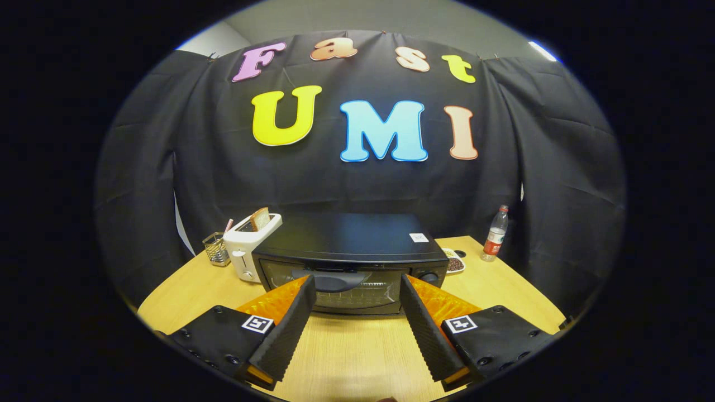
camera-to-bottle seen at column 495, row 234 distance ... 0.45 metres
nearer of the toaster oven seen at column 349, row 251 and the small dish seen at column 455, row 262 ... the toaster oven
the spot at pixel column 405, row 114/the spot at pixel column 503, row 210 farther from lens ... the spot at pixel column 405, row 114
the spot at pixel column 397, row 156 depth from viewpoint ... 0.71 metres
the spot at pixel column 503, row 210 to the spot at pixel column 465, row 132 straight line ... 0.49 metres
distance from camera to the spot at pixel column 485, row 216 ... 0.76 metres
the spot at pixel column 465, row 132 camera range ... 0.70 metres
